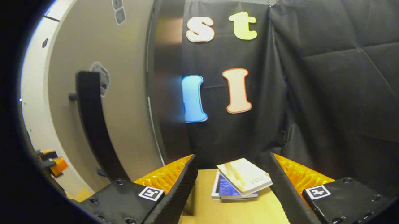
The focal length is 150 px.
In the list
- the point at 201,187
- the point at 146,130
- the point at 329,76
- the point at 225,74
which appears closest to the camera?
the point at 146,130

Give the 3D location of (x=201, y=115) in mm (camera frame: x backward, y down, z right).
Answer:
(-805, 20, 13)

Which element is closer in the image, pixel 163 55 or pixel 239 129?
pixel 163 55

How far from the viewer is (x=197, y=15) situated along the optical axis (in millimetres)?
786

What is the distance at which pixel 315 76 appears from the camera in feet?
1.60

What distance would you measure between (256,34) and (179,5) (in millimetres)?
628

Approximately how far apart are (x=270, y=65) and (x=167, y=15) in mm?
779

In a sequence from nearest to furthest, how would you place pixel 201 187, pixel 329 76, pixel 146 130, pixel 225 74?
1. pixel 146 130
2. pixel 329 76
3. pixel 201 187
4. pixel 225 74

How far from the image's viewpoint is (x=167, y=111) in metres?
0.40

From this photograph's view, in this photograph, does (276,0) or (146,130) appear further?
(276,0)

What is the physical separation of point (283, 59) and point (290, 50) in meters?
0.11

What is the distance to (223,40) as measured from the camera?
0.80 metres

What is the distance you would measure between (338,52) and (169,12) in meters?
0.66

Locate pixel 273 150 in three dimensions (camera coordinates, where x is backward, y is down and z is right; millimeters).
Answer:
(-884, 329, 513)

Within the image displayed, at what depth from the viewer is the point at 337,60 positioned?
0.33 meters

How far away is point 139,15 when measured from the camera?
23.2 cm

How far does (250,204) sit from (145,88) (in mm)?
664

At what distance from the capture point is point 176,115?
0.49 metres

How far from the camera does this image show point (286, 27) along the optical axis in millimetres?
608

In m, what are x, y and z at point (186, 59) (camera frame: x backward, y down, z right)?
(-0.792, -0.346, -0.087)

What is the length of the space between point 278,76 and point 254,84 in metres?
0.18

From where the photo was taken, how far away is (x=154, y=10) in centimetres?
26.2

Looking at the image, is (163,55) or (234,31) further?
(234,31)
